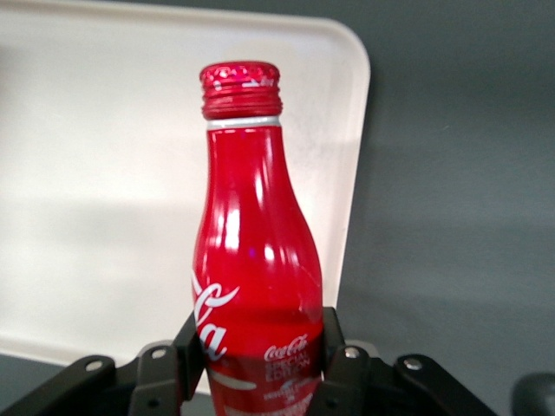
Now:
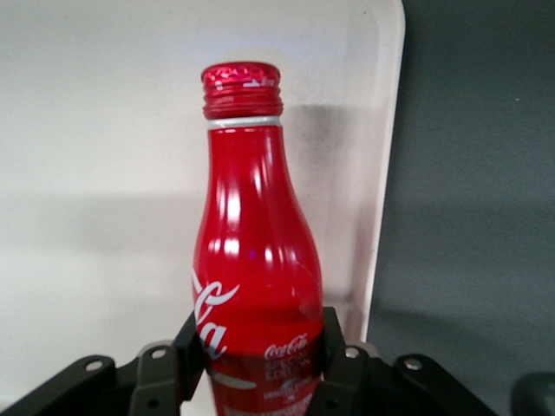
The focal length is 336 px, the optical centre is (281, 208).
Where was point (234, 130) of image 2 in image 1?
moved
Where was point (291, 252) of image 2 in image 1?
moved
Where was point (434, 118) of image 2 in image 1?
[390, 138]
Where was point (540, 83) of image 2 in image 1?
[460, 117]
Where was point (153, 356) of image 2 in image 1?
on the gripper
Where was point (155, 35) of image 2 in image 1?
[190, 67]
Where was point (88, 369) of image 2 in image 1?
on the gripper
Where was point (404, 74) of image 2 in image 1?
[370, 106]
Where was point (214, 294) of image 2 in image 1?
moved
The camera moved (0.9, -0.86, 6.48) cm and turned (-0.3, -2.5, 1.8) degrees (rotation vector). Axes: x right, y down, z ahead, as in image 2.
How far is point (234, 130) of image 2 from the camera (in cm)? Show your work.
Match in image 1: it moved, so can't triangulate
Depth by eye ~ 10.7 cm
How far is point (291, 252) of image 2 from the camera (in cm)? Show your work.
Match in image 1: it moved, so can't triangulate
Depth by eye ~ 11.1 cm
